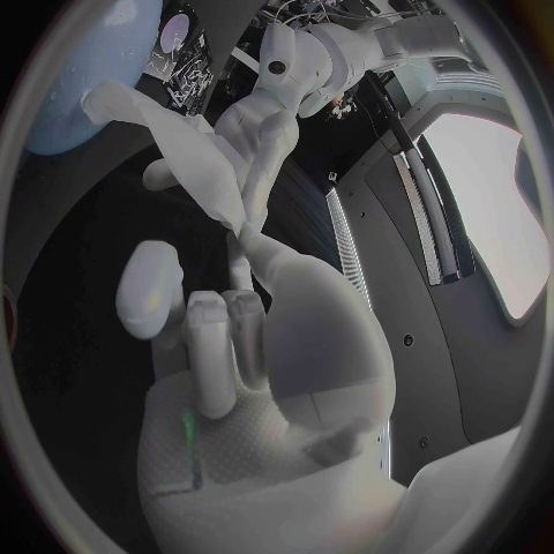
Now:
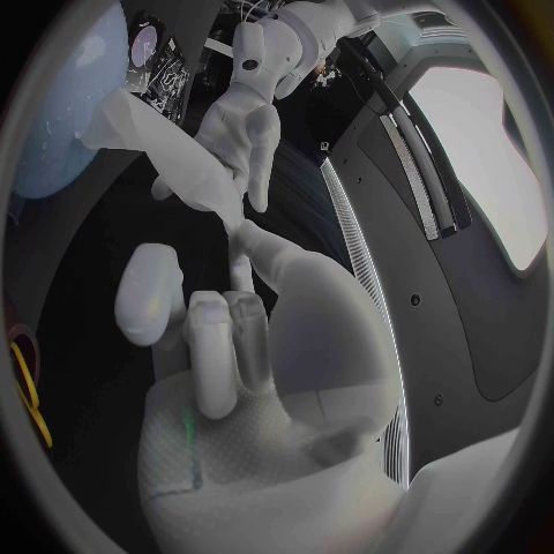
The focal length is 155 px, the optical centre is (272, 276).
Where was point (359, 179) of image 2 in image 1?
[363, 214]
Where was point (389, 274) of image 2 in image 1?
[384, 312]
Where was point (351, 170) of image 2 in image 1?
[356, 204]
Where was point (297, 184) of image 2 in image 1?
[302, 208]
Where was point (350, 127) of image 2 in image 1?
[359, 162]
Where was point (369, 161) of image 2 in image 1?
[375, 197]
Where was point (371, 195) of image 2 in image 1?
[373, 231]
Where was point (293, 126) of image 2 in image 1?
[305, 152]
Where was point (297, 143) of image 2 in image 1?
[307, 170]
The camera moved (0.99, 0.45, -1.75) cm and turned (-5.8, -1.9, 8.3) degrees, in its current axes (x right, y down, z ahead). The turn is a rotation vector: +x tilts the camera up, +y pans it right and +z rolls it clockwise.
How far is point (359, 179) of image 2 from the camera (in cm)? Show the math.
Match in image 1: (363, 214)
Lens distortion: too large to triangulate
Depth by eye ≈ 174.4 cm
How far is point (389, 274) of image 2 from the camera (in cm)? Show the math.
Match in image 1: (384, 312)
Lens distortion: too large to triangulate
Depth by eye ≈ 120.1 cm
